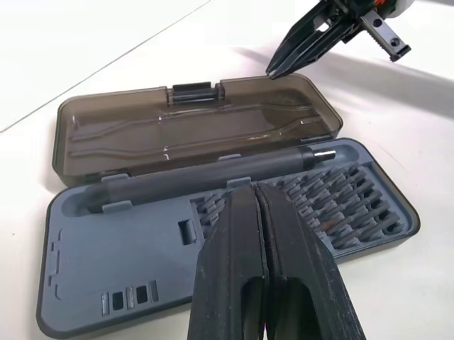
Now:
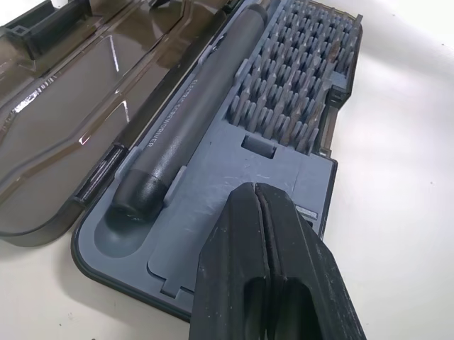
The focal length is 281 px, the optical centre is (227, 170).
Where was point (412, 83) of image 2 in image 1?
out of view
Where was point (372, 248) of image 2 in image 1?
out of view
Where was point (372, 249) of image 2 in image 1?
out of view
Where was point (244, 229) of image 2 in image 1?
on the gripper
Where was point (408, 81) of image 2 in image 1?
out of view
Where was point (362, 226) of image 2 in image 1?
out of view
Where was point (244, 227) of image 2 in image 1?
on the gripper
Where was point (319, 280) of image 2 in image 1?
on the gripper
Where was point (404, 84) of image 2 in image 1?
out of view
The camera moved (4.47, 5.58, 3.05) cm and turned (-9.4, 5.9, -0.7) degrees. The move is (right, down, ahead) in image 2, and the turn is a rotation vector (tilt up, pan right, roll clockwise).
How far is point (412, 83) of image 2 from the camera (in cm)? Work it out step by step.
In image 1: out of view, so can't triangulate
Estimated depth ≈ 17.8 cm
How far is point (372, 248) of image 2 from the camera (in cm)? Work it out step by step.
In image 1: out of view, so can't triangulate
Estimated depth ≈ 11.4 cm
